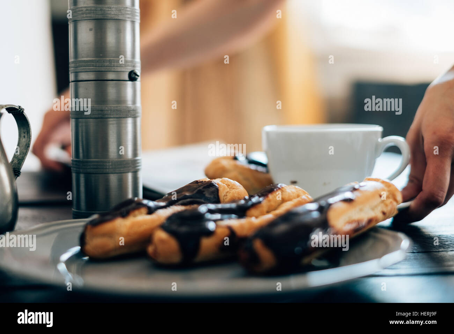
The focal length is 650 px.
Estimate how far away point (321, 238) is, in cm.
37.6
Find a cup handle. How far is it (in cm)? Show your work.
Location: (401, 147)
Edge pixels: (388, 136), (402, 171)
Span in pixels = sqrt((402 - 388)**2 + (171 - 136)**2) = 38 px
Physical span ~ 3.2 cm
Depth = focal length * physical span / span in pixels = 650 * 3.2 / 38 = 54.7 cm
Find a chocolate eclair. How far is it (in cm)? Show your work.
Location: (149, 216)
Edge pixels: (81, 245), (236, 182)
Span in pixels = sqrt((236 - 81)**2 + (245 - 182)**2) = 167 px
Physical span ~ 10.4 cm
Depth = focal length * physical span / span in pixels = 650 * 10.4 / 167 = 40.5 cm
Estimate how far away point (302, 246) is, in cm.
36.9
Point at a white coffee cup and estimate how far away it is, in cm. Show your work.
Location: (327, 154)
Edge pixels: (267, 155), (409, 151)
Span in pixels = sqrt((409 - 267)**2 + (155 - 151)**2) = 142 px
Physical span ~ 12.1 cm
Depth = focal length * physical span / span in pixels = 650 * 12.1 / 142 = 55.4 cm
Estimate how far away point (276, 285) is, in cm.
35.1
